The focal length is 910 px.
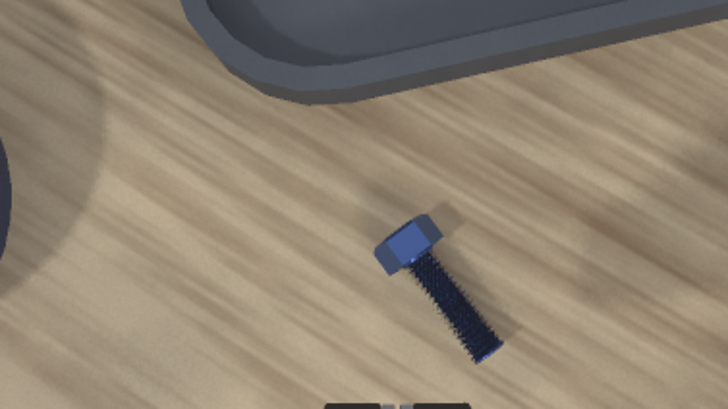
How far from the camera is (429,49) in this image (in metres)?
0.24

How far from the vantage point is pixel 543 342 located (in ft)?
0.80

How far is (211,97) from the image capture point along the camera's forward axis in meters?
0.26

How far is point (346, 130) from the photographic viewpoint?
0.25 meters

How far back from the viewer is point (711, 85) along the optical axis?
0.25 meters

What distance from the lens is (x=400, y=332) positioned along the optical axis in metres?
0.25

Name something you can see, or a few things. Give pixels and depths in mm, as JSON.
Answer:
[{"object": "bolt", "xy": [437, 282], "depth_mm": 237}]

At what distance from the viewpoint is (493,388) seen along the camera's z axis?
0.24 meters

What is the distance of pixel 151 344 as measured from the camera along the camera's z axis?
251 mm
